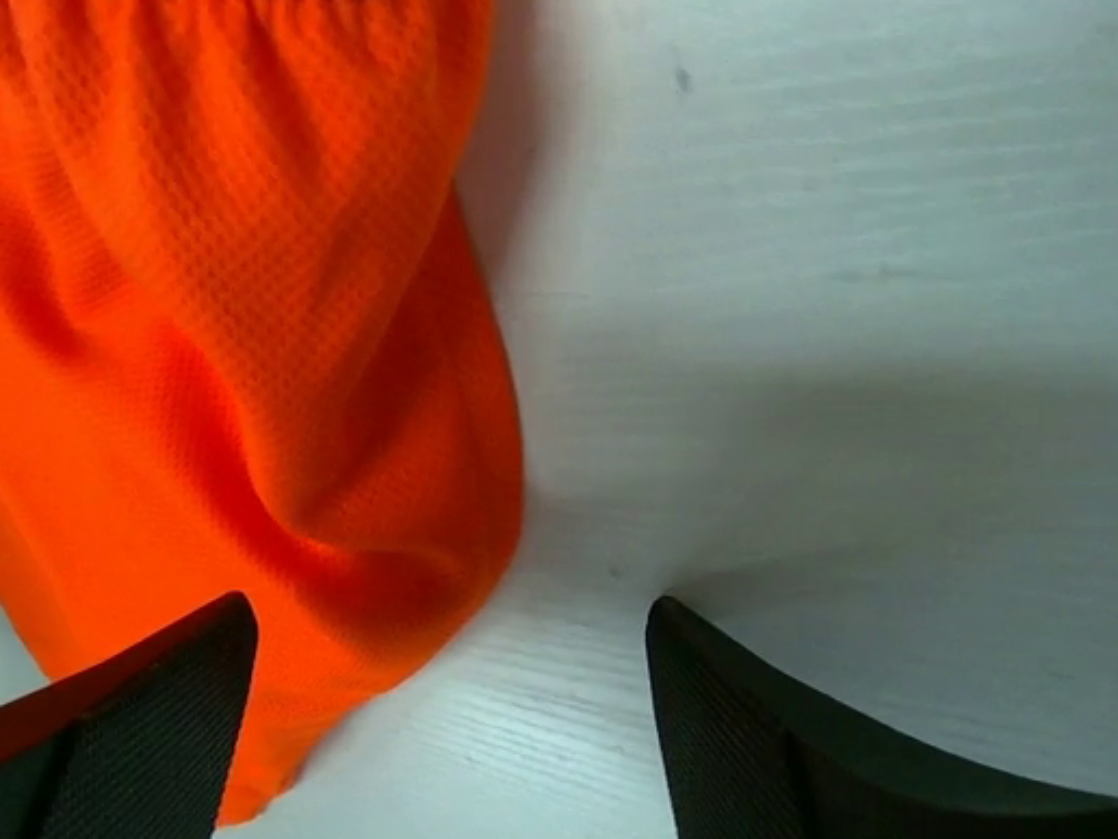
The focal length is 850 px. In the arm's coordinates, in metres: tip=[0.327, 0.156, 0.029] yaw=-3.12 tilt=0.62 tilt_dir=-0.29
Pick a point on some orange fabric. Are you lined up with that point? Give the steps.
Orange fabric: at (183, 308)
Where the gripper would land if lowered vertically: (489, 570)
Error right in the image ≈ -0.027 m
Error up in the image ≈ 0.059 m
Image right, in the arm's axes = (cos(yaw), sin(yaw)) = (cos(-3.12), sin(-3.12)) = (-1.000, -0.022)
Image up, in the arm's axes = (-sin(yaw), cos(yaw)) = (0.022, -1.000)
Move = error right × image right + error up × image up = -0.027 × (-1.000, -0.022) + 0.059 × (0.022, -1.000) = (0.028, -0.058) m
Target = tip + move = (0.327, 0.156) + (0.028, -0.058) = (0.355, 0.098) m
Length of the move = √(0.028² + (-0.058)²) = 0.064 m
Lined up (within 0.02 m)? 0.064 ≥ 0.02, so no
